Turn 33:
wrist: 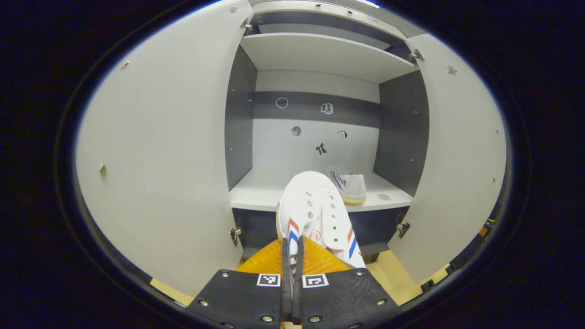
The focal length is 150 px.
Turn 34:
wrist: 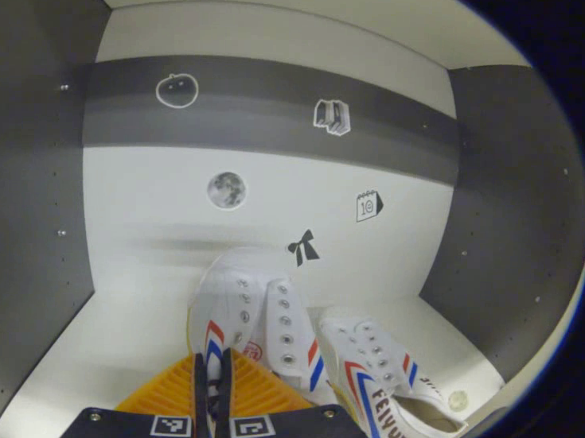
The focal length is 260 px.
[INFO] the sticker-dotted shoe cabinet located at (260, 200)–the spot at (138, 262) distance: 16.7 centimeters
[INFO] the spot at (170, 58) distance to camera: 20.6 centimeters
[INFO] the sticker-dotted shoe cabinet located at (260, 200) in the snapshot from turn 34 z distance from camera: 27.2 centimeters
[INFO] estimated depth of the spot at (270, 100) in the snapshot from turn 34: 24.7 centimeters
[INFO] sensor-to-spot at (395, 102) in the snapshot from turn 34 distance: 28.4 centimeters
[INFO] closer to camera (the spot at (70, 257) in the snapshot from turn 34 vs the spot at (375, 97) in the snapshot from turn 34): the spot at (70, 257) in the snapshot from turn 34
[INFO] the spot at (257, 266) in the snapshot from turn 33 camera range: 7.9 centimeters
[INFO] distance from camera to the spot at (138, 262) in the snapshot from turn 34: 25.6 centimeters
